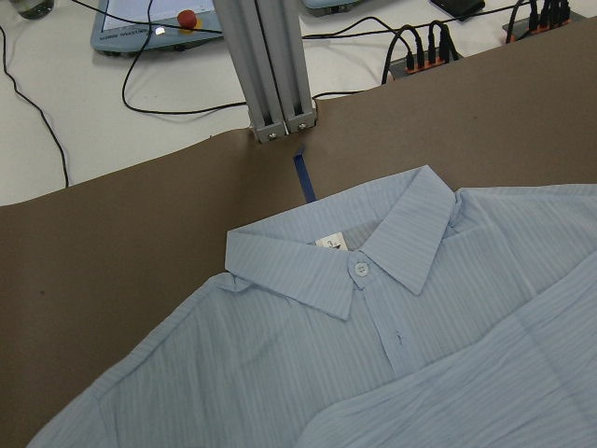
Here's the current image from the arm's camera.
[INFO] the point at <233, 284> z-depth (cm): 39
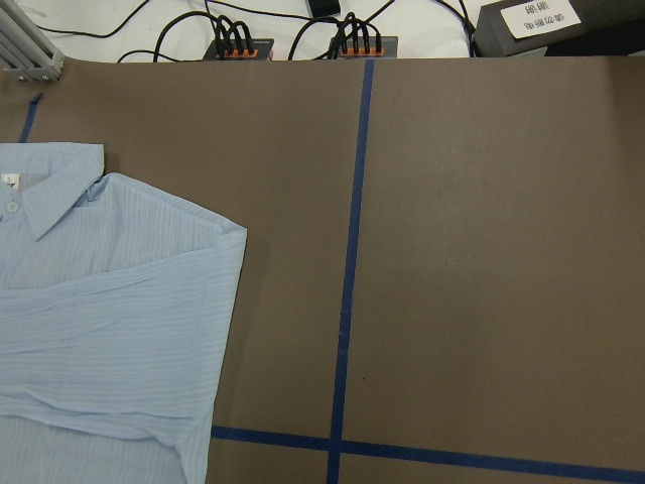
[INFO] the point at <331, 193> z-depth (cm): 48
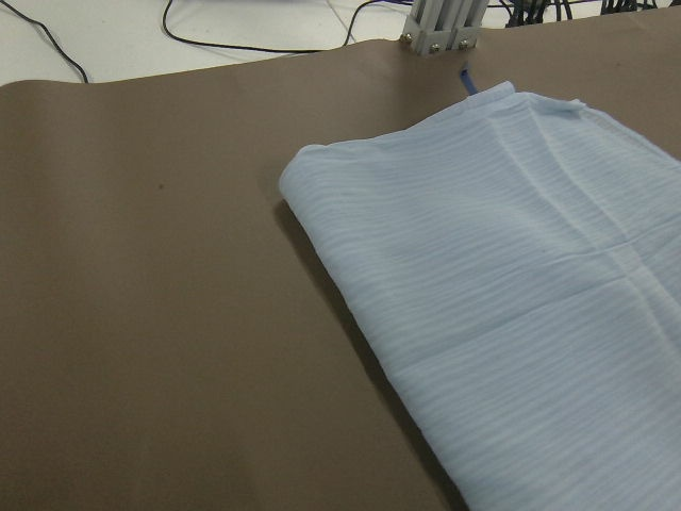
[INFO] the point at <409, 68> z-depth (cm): 45
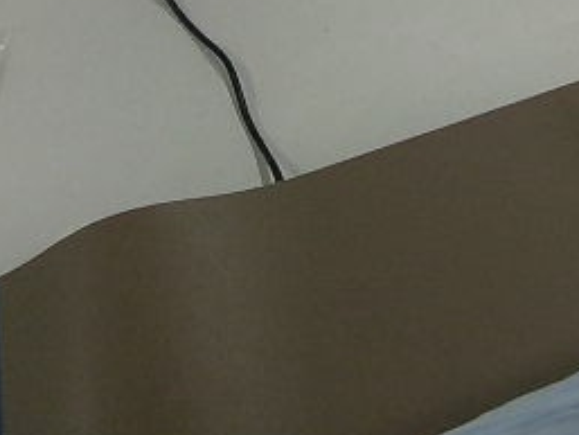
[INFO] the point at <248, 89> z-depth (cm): 51
